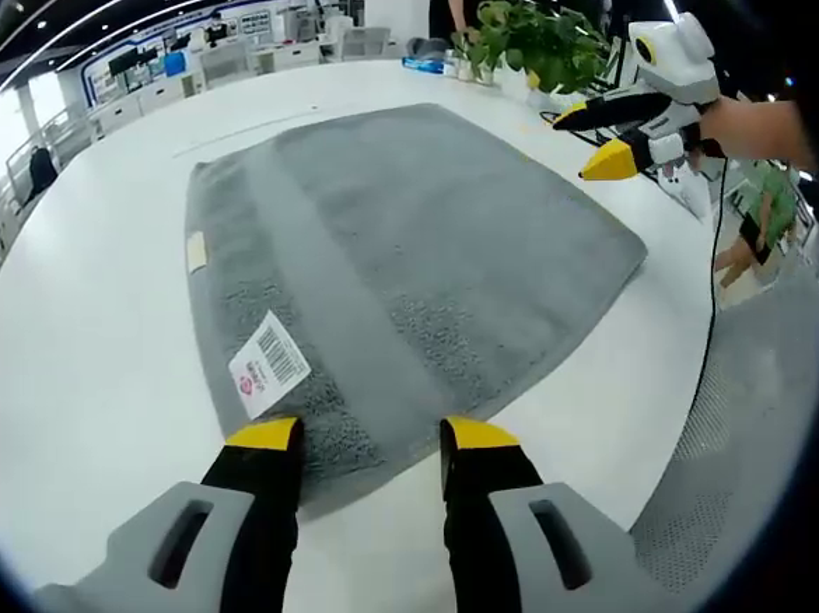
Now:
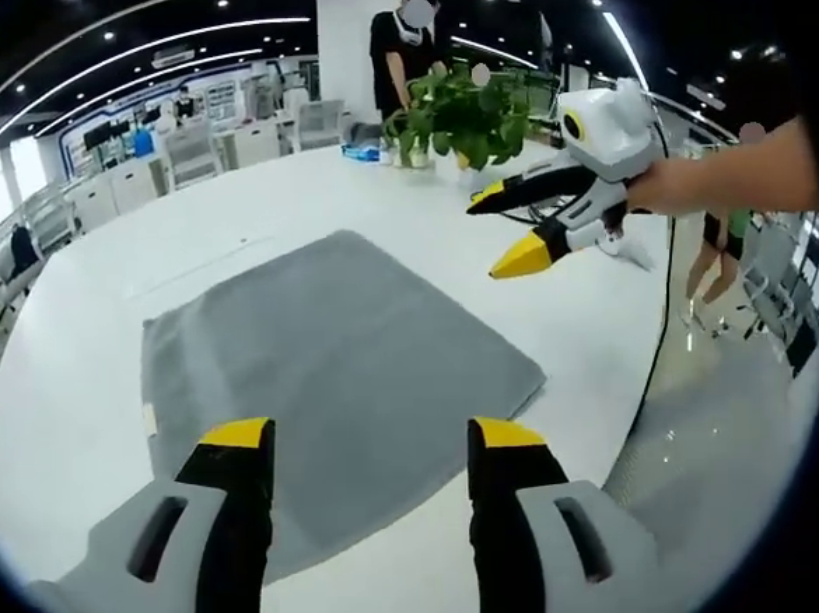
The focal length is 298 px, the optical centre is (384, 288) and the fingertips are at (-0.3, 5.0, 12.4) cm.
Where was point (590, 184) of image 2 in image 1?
[665, 106]
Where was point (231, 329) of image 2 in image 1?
[311, 164]
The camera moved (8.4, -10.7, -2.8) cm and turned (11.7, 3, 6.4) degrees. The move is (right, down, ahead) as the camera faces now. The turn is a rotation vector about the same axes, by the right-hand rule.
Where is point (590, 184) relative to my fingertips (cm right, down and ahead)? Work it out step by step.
In image 1: (665, 106)
Lens distortion: too large to triangulate
Depth ≈ 21.5 cm
Right of the camera ≈ 19.2 cm
Down from the camera ≈ -9.7 cm
From the fingertips = (right, down, depth) - fingertips = (19.2, -9.7, 21.5) - (-0.3, 5.0, 12.4) = (19.5, -14.7, 9.1) cm
Between the fingers? no
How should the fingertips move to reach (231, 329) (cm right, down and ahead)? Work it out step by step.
In image 1: (311, 164)
Lens distortion: too large to triangulate
Depth ≈ 31.1 cm
Right of the camera ≈ -17.7 cm
Down from the camera ≈ 4.8 cm
From the fingertips = (right, down, depth) - fingertips = (-17.7, 4.8, 31.1) - (-0.3, 5.0, 12.4) = (-17.4, -0.2, 18.7) cm
Between the fingers? no
